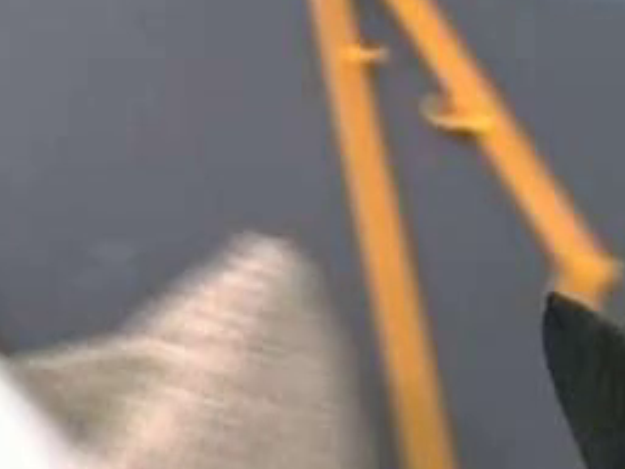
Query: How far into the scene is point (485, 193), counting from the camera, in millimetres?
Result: 449
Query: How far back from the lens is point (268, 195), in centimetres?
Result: 42.7
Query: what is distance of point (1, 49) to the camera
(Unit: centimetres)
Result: 46.2
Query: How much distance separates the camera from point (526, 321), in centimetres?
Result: 41.4
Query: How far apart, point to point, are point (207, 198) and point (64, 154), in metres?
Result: 0.083
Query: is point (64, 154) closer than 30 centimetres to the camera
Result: no
